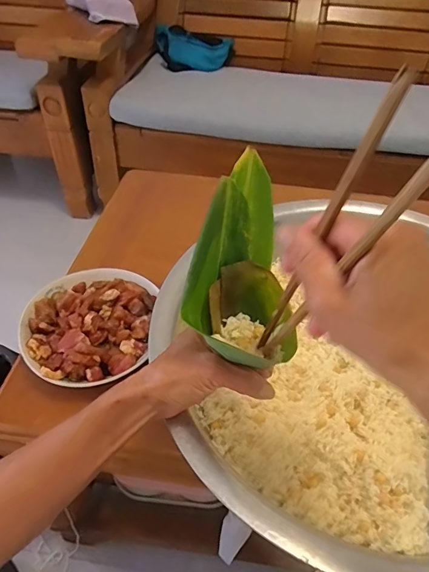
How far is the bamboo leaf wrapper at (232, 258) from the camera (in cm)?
30.7
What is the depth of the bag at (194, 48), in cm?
143.1
